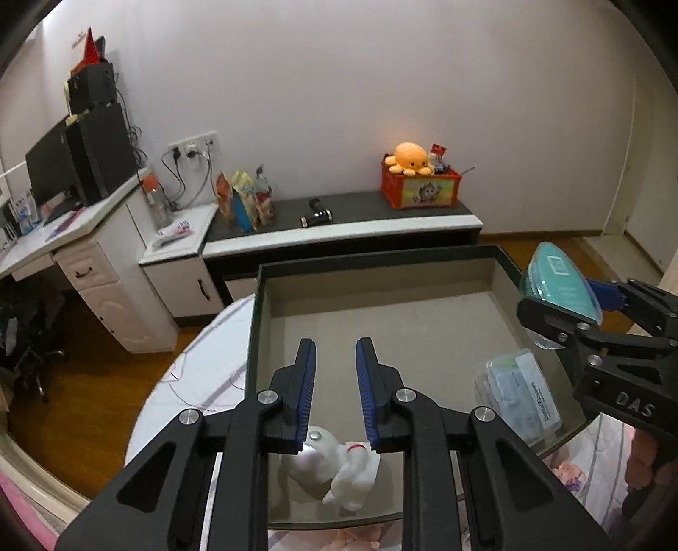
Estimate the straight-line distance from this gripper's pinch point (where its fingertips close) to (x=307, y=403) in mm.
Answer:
49

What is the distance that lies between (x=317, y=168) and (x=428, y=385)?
1103 mm

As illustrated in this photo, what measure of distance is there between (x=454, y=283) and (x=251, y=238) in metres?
0.823

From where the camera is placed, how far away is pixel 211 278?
97.5 cm

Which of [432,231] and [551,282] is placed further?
[432,231]

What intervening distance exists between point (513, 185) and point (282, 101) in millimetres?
1414

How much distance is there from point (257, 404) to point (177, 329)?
1.309 m

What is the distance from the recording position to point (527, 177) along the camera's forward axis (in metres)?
1.247

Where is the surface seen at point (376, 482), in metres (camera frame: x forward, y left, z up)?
(0.152, -0.033, -0.155)

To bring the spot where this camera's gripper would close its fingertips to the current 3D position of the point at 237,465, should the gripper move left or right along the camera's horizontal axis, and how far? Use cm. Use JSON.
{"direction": "left", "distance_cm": 2.2}

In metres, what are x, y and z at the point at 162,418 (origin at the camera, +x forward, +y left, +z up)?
(0.187, 0.165, -0.136)

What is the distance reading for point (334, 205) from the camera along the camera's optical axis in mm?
1113

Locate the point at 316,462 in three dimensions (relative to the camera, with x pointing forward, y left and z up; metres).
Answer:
(0.134, 0.010, -0.115)

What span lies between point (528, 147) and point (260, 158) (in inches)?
60.49

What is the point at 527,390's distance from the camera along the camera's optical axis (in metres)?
0.161

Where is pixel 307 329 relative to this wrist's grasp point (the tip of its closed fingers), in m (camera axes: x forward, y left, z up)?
(0.135, 0.025, -0.017)

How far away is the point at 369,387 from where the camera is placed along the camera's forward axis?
90mm

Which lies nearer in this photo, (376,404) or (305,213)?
(376,404)

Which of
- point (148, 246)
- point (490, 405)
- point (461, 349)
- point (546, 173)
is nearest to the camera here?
point (490, 405)

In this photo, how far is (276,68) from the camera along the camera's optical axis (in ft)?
2.576

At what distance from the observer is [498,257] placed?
270 mm

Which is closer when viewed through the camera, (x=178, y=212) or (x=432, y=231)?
(x=432, y=231)

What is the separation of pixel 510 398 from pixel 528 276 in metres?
0.108

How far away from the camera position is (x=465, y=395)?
0.198 meters

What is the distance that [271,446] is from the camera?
6.2 cm

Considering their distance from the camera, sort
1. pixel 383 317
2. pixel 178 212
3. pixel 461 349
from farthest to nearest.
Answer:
pixel 178 212
pixel 383 317
pixel 461 349

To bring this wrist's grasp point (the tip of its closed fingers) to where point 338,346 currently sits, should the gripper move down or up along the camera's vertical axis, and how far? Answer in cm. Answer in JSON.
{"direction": "down", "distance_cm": 3.1}
